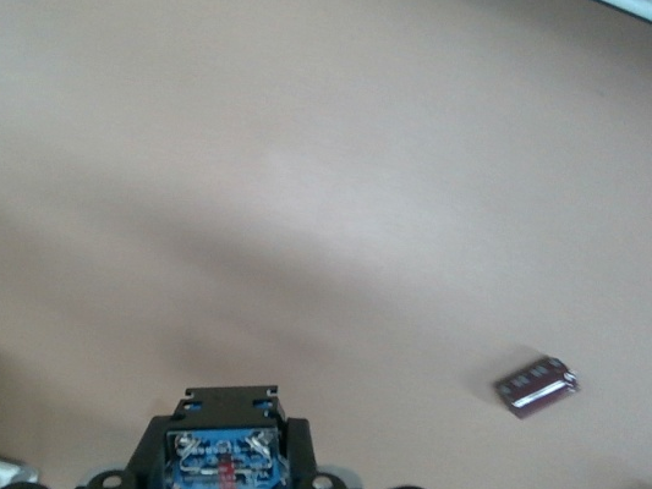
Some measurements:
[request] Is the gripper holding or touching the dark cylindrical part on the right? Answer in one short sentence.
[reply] No, the gripper is not touching the dark cylindrical part.
[request] Quick check: width of the thing at (535, 386), in cm? No need to be exact.
[reply] 4 centimeters.
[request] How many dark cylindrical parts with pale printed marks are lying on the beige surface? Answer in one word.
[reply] One
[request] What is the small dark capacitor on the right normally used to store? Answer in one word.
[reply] Charge
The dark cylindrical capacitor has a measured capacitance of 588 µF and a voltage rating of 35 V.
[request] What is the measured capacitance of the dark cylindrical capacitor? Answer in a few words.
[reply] 588 µF
